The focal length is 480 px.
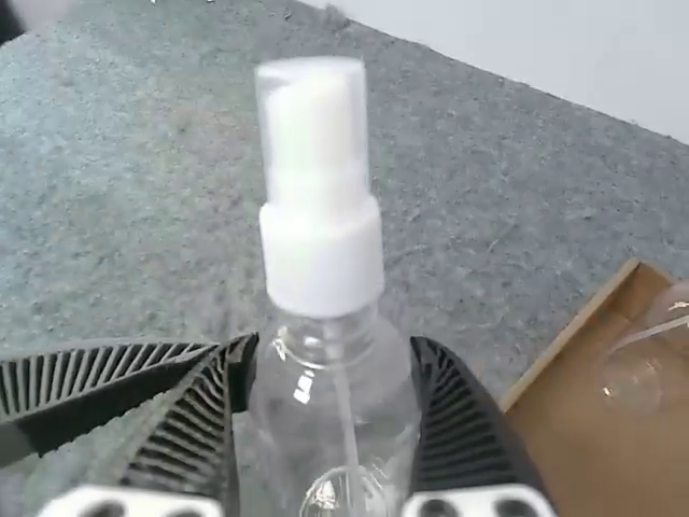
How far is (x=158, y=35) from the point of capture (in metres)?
0.52

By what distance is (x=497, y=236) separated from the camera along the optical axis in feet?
1.16

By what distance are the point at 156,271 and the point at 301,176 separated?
29.7 centimetres

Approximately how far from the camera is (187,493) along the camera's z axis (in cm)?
7.4

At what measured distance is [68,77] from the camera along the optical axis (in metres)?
0.48

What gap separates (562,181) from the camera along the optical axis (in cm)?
38.2

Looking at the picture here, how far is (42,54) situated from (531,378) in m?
0.57

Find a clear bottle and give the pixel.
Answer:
(323, 377)

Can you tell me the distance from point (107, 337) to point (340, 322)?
281 millimetres

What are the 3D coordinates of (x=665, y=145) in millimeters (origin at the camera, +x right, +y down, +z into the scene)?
(255, -94, 401)

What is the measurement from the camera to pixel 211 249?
355 millimetres

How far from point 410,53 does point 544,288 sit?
0.907ft

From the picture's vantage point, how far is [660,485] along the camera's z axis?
26.0cm

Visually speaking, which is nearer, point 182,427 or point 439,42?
point 182,427

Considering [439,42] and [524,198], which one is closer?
[524,198]

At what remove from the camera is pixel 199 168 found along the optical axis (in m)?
0.40

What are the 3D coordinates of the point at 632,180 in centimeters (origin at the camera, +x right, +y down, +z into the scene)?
(21.7, -6.2, 38.1)
